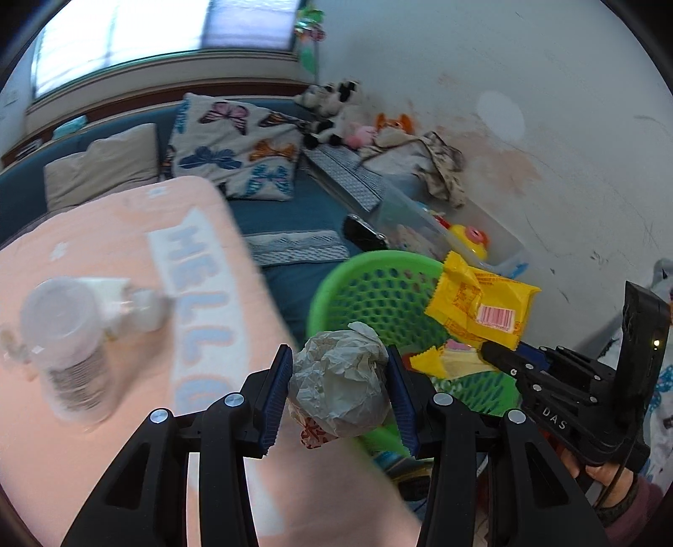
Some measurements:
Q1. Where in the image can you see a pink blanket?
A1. (126, 236)

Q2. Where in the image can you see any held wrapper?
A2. (480, 303)

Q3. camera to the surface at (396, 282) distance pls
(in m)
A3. From where the picture was taken, the surface at (396, 282) is about 0.366 metres away.

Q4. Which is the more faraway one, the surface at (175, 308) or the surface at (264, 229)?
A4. Seen from the camera, of the surface at (175, 308) and the surface at (264, 229) the further one is the surface at (264, 229).

